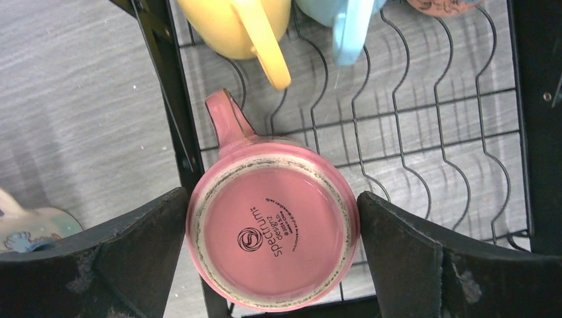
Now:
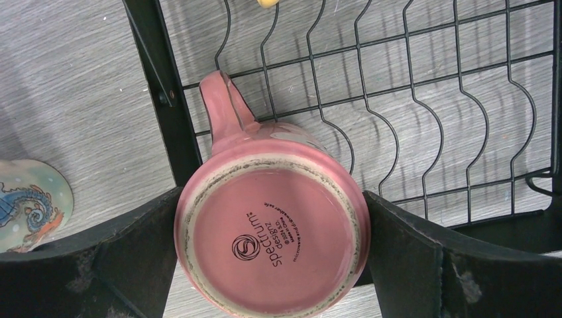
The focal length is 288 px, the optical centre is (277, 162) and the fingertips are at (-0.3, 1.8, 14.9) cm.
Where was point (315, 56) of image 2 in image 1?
[318, 126]
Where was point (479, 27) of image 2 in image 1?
[457, 106]
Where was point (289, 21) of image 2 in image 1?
[295, 95]
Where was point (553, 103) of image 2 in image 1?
[523, 171]
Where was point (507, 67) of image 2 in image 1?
[483, 140]
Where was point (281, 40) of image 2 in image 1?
[288, 110]
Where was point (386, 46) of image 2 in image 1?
[379, 119]
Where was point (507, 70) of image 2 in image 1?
[483, 143]
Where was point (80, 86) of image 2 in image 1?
[106, 143]
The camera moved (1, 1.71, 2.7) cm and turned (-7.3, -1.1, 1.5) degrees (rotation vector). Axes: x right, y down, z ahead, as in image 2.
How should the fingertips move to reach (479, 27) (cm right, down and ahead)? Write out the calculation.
Same point in image 1: (457, 106)
Lens distortion: small
Corrected for the turn = (457, 106) rotated by (7.3, 1.1, -1.5) degrees = (469, 61)
Parallax in y = 61 - 27 = 34 px
Pixels from centre = 61 - 162 = -101 px
Depth = (focal length * move down - pixels from centre * move ahead) / parallax = (288 * 1.71 - (-101) * 2.7) / 34 = (492.48 - (-272.7)) / 34 = 765.18 / 34 = 22.5 cm
Right of the camera: about 16.0 cm
Down from the camera: about -10.7 cm
Offset = (right, down, depth) - fingertips = (16.0, -10.7, 22.5) - (-0.3, 1.8, 14.9) = (16.3, -12.5, 7.6) cm
Would closing now pinch that exact spot? no
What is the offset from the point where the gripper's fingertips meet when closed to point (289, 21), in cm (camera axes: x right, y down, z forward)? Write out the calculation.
Same point in image 1: (295, 95)
Lens distortion: small
Corrected for the turn = (295, 95) rotated by (7.3, 1.1, -1.5) degrees = (299, 54)
Parallax in y = 54 - 21 = 33 px
Pixels from centre = 54 - 162 = -108 px
Depth = (focal length * move down - pixels from centre * move ahead) / parallax = (288 * 1.71 - (-108) * 2.7) / 33 = (492.48 - (-291.6)) / 33 = 784.08 / 33 = 23.8 cm
Right of the camera = (x - centre x) * depth / focal length = (289 - 277) * 23.8 / 288 = 1.0 cm
Down from the camera = (y - centre y) * depth / focal length = (21 - 162) * 23.8 / 288 = -11.7 cm
Offset = (right, down, depth) - fingertips = (1.0, -11.7, 23.8) - (-0.3, 1.8, 14.9) = (1.3, -13.5, 8.9) cm
Would closing now pinch that exact spot? no
